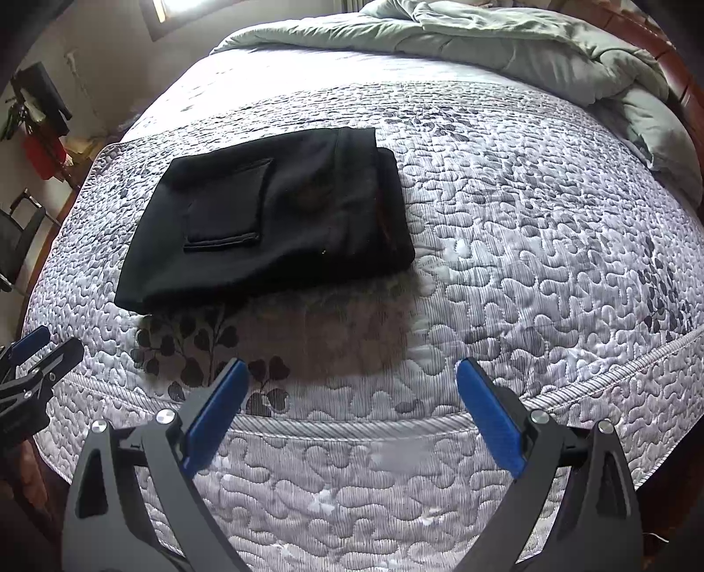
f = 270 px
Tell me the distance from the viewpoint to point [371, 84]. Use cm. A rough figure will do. About 47 centimeters from the camera.
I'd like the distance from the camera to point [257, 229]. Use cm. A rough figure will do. That's 22 centimeters.
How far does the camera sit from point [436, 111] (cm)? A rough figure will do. About 38 centimeters.
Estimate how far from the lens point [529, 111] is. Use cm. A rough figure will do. Point [529, 111] sits about 37 centimeters away.
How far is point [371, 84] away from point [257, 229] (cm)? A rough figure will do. About 49 centimeters.
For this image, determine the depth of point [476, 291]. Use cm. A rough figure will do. About 22 centimeters from the camera.
